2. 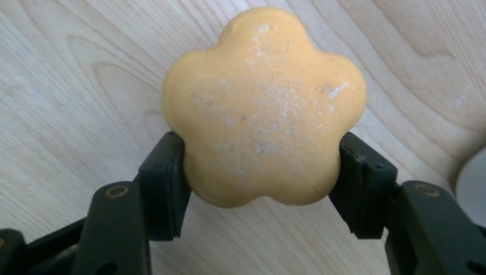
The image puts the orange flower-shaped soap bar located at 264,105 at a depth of seven centimetres.
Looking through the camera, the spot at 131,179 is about twelve centimetres away.
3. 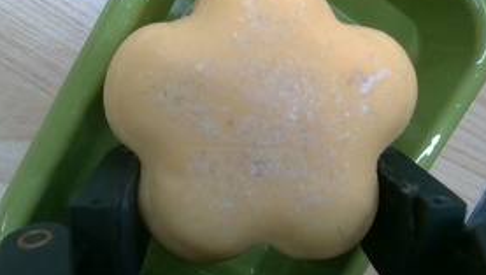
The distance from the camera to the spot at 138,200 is eight centimetres.
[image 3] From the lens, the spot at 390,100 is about eight centimetres away.
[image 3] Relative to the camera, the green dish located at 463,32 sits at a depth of eleven centimetres.
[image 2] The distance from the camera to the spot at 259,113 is seven centimetres.
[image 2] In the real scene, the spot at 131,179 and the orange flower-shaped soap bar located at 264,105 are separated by nine centimetres, point to point.
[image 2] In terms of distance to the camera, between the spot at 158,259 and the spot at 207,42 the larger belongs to the spot at 158,259.
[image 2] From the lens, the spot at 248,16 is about seven centimetres away.
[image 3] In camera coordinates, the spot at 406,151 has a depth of eleven centimetres.
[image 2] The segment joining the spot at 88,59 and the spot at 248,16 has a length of eight centimetres.
